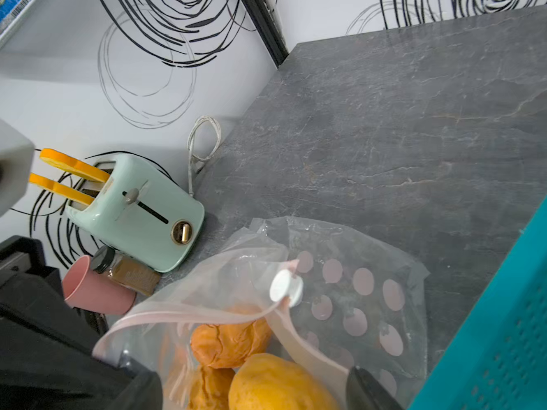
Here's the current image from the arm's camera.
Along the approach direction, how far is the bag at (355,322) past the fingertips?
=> about 145 mm
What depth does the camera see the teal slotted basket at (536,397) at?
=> about 187 mm
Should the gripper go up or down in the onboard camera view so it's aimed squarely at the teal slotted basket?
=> down
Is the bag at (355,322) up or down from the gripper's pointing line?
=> down
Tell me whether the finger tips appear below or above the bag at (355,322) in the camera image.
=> below
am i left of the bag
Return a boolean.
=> true
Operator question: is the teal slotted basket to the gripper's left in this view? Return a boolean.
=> false
